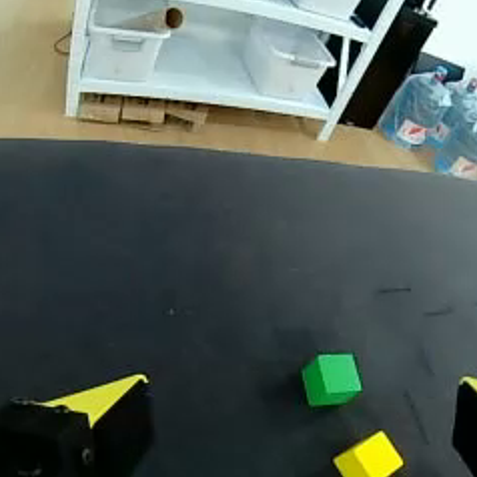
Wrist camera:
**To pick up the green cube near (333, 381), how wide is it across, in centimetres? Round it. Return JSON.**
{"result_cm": 4}

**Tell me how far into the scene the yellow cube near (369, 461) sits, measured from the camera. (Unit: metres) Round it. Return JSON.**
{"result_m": 0.25}

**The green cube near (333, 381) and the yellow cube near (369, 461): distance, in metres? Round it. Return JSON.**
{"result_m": 0.06}

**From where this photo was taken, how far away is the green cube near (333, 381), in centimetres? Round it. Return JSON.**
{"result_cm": 28}

